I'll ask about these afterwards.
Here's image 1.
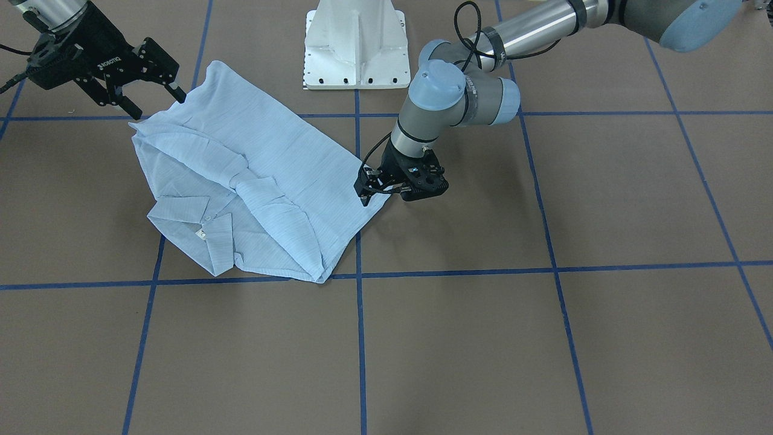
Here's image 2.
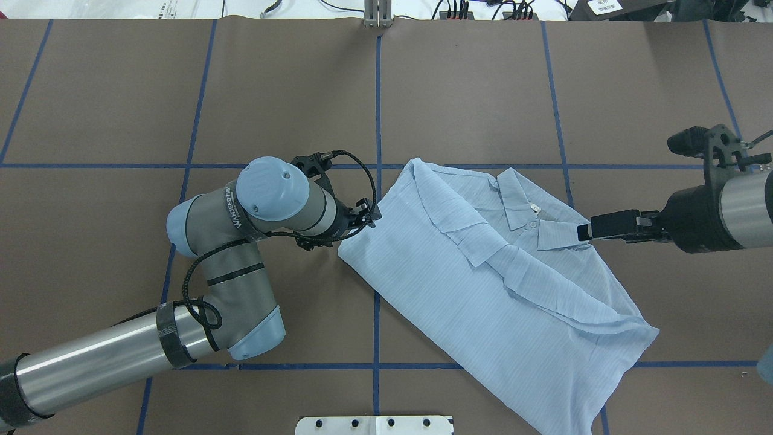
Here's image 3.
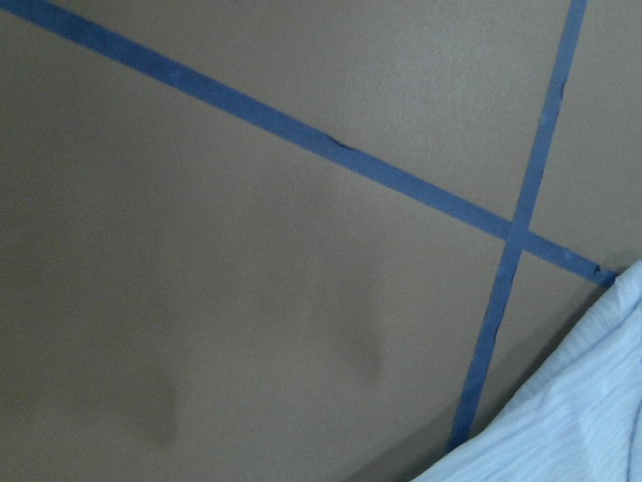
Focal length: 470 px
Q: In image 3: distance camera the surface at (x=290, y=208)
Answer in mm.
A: Approximately 184 mm.
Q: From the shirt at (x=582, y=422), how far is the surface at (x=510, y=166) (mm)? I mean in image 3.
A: Approximately 125 mm.
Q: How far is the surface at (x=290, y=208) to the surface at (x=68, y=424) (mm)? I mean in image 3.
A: Approximately 109 mm.
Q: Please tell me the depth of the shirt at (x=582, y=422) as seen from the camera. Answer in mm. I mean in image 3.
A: Approximately 218 mm.
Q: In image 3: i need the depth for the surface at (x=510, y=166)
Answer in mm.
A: Approximately 219 mm.
